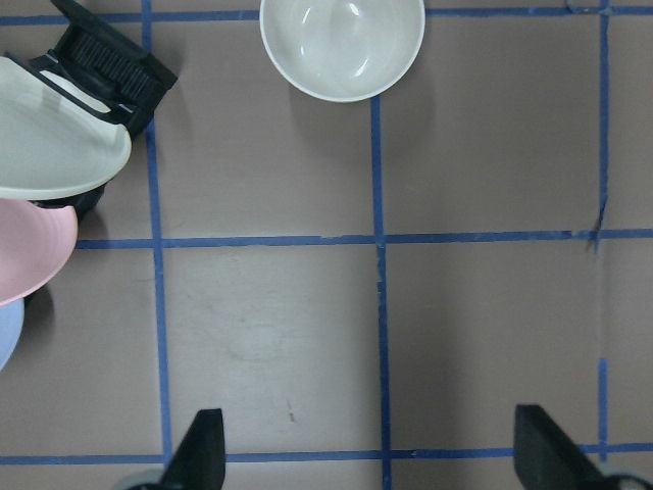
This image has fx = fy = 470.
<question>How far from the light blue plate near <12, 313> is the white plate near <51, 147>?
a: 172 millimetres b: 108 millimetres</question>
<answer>a</answer>
